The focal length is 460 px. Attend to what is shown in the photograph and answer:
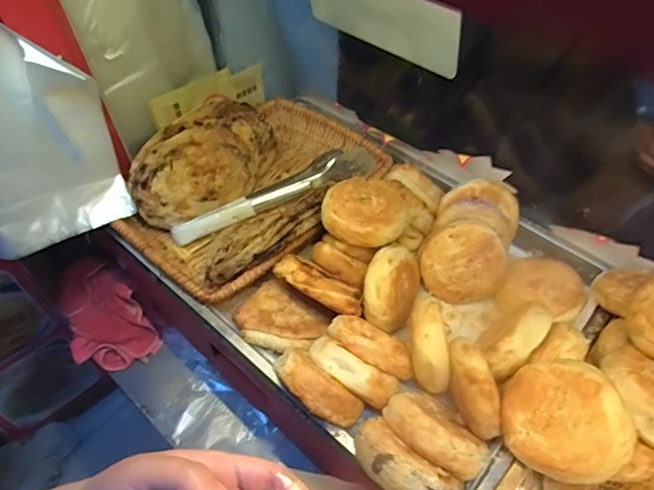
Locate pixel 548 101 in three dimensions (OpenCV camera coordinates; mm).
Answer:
(301, -191, 642)

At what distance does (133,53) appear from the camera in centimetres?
61.9

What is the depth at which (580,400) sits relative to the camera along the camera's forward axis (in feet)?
1.193

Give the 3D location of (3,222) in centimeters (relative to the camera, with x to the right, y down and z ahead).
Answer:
(-35.9, -2.1, 52.6)

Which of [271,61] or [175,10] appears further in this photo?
[271,61]

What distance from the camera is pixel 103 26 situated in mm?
578

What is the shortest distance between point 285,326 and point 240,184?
0.840 ft

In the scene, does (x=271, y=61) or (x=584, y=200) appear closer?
(x=584, y=200)

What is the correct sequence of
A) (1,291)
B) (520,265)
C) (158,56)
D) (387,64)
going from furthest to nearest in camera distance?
(1,291) > (387,64) > (158,56) > (520,265)

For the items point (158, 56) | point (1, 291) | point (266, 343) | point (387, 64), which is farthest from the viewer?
point (1, 291)

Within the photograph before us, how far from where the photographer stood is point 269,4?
0.802 metres

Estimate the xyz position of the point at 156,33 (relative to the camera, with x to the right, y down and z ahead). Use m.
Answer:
(-0.217, -0.265, 0.627)

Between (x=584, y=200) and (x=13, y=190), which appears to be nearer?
(x=13, y=190)

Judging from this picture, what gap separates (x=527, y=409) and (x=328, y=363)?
18.6cm

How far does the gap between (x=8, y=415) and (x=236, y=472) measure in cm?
137.8

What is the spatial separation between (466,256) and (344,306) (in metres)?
0.174

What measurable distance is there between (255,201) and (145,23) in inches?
9.95

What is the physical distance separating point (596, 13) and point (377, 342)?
0.485m

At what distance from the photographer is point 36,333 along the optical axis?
1.234 meters

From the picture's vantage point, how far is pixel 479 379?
0.401 m

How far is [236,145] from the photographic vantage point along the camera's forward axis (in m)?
0.683

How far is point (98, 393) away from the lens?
1515 millimetres

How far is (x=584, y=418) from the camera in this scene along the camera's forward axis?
35.6 cm
